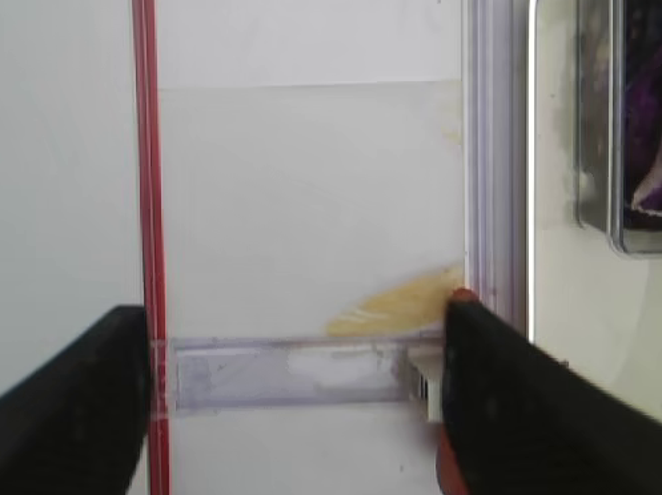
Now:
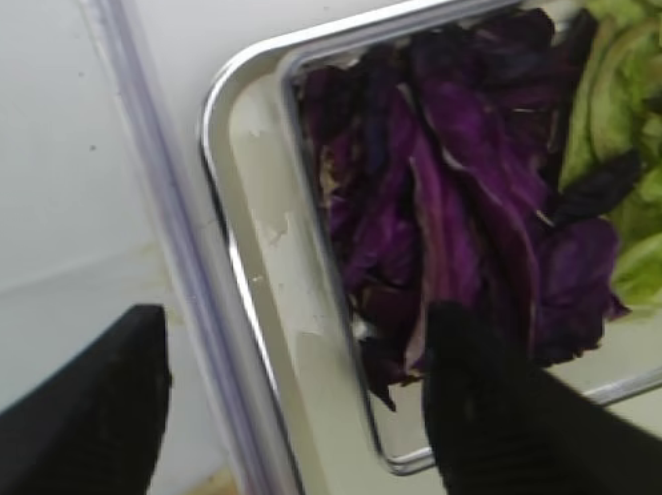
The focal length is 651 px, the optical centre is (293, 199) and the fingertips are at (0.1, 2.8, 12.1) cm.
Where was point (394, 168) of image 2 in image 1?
out of view
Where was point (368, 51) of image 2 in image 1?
out of view
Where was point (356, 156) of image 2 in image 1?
[635, 35]
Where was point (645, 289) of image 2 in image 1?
out of view
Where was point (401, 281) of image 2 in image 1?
[643, 139]
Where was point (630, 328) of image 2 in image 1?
out of view
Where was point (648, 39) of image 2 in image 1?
out of view
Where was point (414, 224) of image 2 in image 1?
[661, 99]
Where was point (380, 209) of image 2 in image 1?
[642, 77]
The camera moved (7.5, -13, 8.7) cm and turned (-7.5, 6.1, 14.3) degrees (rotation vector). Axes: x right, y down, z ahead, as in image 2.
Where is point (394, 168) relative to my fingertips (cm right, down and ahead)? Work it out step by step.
In image 1: out of view, so can't triangulate
Estimated depth ≈ 20.6 cm
Right of the camera = (x - centre x) × depth / focal length = (394 - 293) × 20.6 / 651 = 3.2 cm
Down from the camera = (y - centre y) × depth / focal length = (168 - 199) × 20.6 / 651 = -1.0 cm
From the fingertips = (right, down, depth) - fingertips = (3.2, -1.0, 20.6) - (0.1, 2.8, 12.1) = (3.1, -3.8, 8.5) cm
Between the fingers? no
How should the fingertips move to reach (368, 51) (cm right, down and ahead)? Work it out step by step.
In image 1: out of view, so can't triangulate
Estimated depth ≈ 19.6 cm
Right of the camera = (x - centre x) × depth / focal length = (368 - 293) × 19.6 / 651 = 2.3 cm
Down from the camera = (y - centre y) × depth / focal length = (51 - 199) × 19.6 / 651 = -4.5 cm
From the fingertips = (right, down, depth) - fingertips = (2.3, -4.5, 19.6) - (0.1, 2.8, 12.1) = (2.2, -7.3, 7.5) cm
Between the fingers? no
